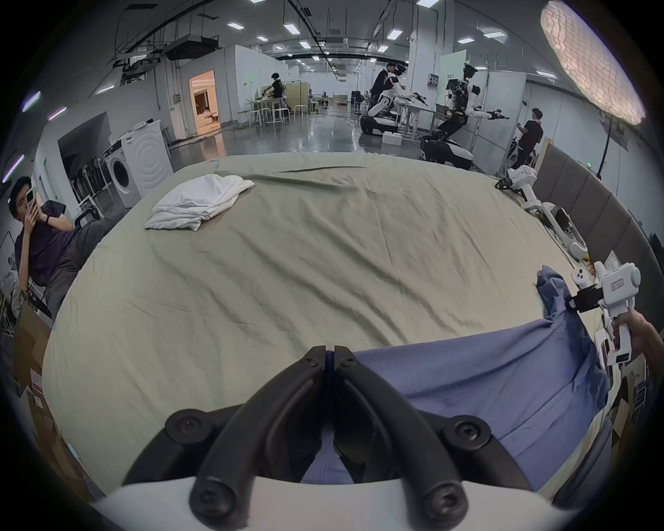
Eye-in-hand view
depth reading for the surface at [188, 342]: 20 cm.
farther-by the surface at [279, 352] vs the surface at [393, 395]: 14 cm.
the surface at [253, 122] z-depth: 424 cm.
